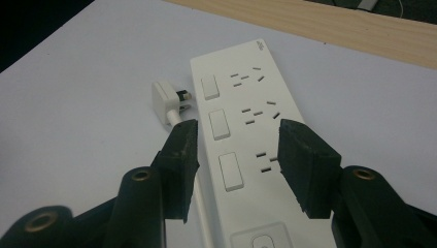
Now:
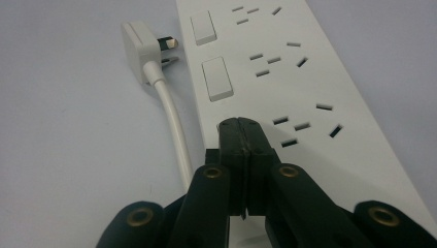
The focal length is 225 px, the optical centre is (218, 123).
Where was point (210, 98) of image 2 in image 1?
[214, 138]
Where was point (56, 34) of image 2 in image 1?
[95, 82]
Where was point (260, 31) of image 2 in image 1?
[249, 92]
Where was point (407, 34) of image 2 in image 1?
[350, 96]
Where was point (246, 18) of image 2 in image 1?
[240, 82]
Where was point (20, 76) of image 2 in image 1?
[66, 114]
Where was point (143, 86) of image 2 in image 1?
[165, 126]
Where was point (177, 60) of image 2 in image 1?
[190, 107]
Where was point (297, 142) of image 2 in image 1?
[271, 169]
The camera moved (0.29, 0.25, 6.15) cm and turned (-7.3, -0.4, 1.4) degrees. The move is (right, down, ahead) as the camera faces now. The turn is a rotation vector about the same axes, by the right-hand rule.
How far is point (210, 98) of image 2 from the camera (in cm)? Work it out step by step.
Match in image 1: (214, 138)
Lens distortion: small
With the camera's turn undone = (214, 138) rotated by (7.3, 0.4, -1.4) degrees = (216, 109)
Parallax in y = 109 - 98 = 11 px
Pixels from centre = 109 - 123 = -14 px
Depth = (focal length * move down - pixels from centre * move ahead) / parallax = (225 * 0.25 - (-14) * 6.15) / 11 = (56.25 - (-86.1)) / 11 = 142.35 / 11 = 12.9 cm
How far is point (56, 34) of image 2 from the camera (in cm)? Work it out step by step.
Match in image 1: (95, 82)
Lens distortion: small
With the camera's turn undone = (95, 82) rotated by (7.3, 0.4, -1.4) degrees = (92, 55)
Parallax in x = 92 - 56 = 36 px
Pixels from centre = 92 - 218 = -126 px
Depth = (focal length * move right - pixels from centre * move ahead) / parallax = (225 * 0.29 - (-126) * 6.15) / 36 = (65.25 - (-774.9)) / 36 = 840.15 / 36 = 23.3 cm
